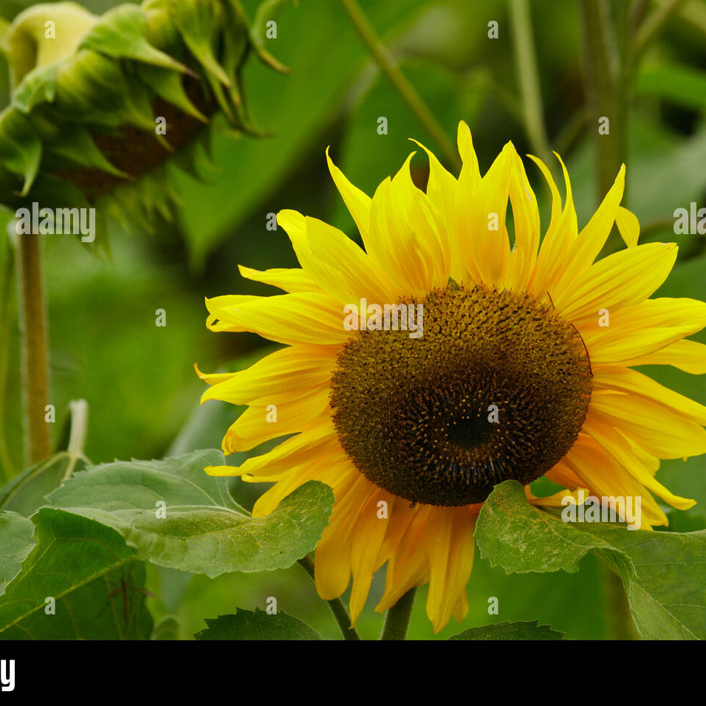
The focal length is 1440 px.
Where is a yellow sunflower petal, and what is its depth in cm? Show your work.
Location: (281, 317)
Edges: (210, 313), (343, 321)
Size in the image = √((343 − 210)² + (321 − 313)²) = 133 px
Actual size ≈ 4.6 cm
Depth = focal length × actual size / size in the image = 1440 × 4.6 / 133 = 49.8 cm
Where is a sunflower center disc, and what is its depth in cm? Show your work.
Location: (461, 396)
Edges: (338, 432), (588, 357)
Size in the image = √((588 − 338)² + (432 − 357)²) = 261 px
Actual size ≈ 8.8 cm
Depth = focal length × actual size / size in the image = 1440 × 8.8 / 261 = 48.6 cm
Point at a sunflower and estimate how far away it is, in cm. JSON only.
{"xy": [459, 368], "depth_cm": 48.6}
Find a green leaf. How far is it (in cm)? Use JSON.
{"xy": [641, 567], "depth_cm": 46.7}
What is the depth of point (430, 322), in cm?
48.9
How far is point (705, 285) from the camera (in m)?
0.688
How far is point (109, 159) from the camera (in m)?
0.602
